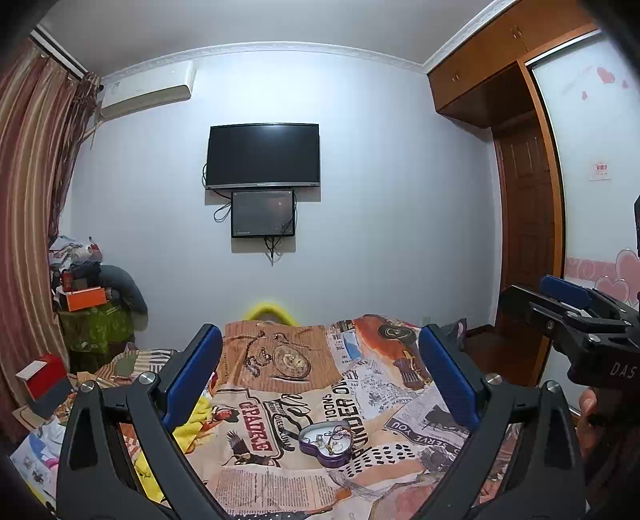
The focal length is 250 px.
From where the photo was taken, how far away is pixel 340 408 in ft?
1.513

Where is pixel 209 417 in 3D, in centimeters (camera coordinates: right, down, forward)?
(-23.6, 33.8, 39.9)

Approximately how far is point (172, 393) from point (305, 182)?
59.81 inches

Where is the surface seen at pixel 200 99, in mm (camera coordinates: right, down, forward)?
(-880, -1158, 1366)

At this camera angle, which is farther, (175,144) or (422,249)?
(422,249)

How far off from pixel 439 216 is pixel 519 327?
4.082 ft

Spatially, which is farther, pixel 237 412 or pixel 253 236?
pixel 253 236

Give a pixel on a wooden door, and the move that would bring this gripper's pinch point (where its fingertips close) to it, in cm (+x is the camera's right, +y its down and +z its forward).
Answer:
[524, 240], offset (173.3, -18.0, 142.8)

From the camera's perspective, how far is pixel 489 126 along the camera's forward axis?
1.704m

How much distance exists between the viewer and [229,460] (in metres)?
0.300

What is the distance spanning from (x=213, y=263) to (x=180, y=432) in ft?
4.054

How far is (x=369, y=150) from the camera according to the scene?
1.629 m

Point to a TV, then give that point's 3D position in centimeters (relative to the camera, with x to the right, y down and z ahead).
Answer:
(264, 156), at (-35.4, -63.6, 142.9)

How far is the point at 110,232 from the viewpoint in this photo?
130.4 centimetres

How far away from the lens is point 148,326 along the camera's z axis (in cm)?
141.7

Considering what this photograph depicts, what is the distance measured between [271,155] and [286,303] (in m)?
0.967

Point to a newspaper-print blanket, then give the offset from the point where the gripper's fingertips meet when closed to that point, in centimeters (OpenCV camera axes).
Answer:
(280, 400), offset (-9.7, 30.9, 38.6)

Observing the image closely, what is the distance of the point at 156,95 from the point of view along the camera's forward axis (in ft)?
3.926

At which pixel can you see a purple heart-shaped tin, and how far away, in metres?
[327,439], 0.357 metres

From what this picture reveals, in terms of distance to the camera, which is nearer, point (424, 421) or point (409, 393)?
point (424, 421)

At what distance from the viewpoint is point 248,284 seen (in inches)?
60.86

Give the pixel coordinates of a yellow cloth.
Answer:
(192, 420)
